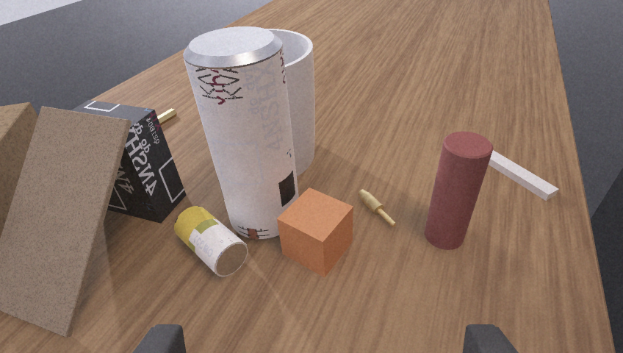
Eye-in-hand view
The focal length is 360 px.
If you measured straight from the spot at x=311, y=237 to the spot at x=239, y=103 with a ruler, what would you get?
0.09 m
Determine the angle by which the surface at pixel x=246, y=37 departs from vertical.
90 degrees
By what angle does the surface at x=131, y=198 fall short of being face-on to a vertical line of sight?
90 degrees
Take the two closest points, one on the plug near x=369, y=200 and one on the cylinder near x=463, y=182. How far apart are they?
0.02 m
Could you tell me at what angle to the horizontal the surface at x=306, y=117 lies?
88 degrees
